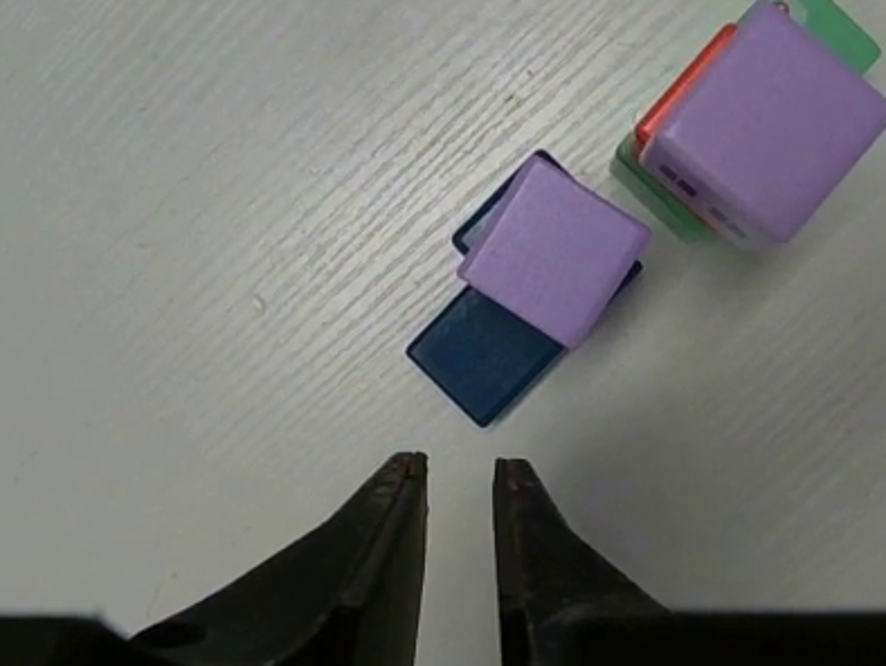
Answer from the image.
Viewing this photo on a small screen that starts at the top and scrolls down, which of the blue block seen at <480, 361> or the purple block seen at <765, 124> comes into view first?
the purple block

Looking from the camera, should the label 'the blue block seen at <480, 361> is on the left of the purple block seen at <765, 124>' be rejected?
no

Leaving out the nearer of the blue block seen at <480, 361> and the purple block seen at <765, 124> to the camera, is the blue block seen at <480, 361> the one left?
yes

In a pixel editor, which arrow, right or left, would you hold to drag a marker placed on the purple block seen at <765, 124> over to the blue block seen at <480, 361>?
left

